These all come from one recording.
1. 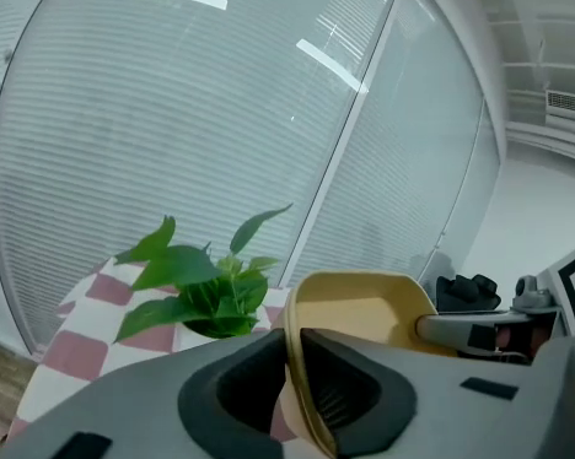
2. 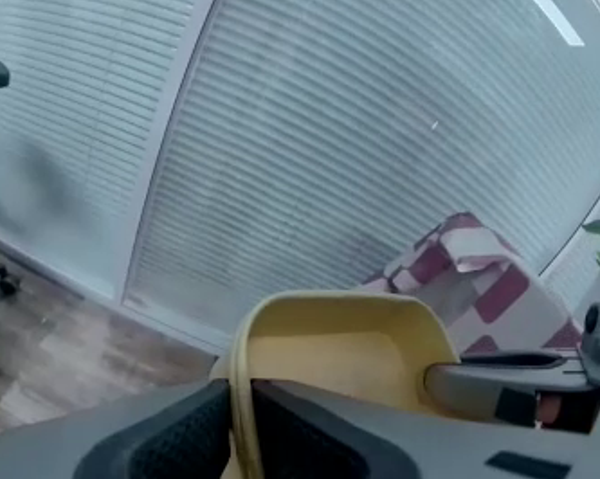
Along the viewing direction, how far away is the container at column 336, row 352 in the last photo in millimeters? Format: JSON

{"result_mm": 167}

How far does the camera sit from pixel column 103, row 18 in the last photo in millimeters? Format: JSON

{"result_mm": 353}

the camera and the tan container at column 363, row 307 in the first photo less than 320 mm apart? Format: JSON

{"result": true}

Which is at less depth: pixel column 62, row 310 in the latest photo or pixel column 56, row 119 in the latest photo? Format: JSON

{"result": "pixel column 56, row 119 in the latest photo"}

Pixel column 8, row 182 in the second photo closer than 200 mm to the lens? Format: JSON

{"result": false}

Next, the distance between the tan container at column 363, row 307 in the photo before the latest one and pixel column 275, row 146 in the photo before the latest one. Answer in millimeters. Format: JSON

{"result_mm": 477}

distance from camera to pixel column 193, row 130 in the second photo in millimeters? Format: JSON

{"result_mm": 494}

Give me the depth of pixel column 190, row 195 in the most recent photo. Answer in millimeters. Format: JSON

{"result_mm": 571}

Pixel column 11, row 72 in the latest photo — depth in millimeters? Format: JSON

{"result_mm": 356}

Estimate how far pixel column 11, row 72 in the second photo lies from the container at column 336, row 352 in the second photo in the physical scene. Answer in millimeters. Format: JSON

{"result_mm": 852}

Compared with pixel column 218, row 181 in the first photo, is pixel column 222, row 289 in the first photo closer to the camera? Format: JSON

{"result": true}

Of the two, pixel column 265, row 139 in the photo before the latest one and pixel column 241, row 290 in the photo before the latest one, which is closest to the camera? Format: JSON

{"result": "pixel column 241, row 290 in the photo before the latest one"}

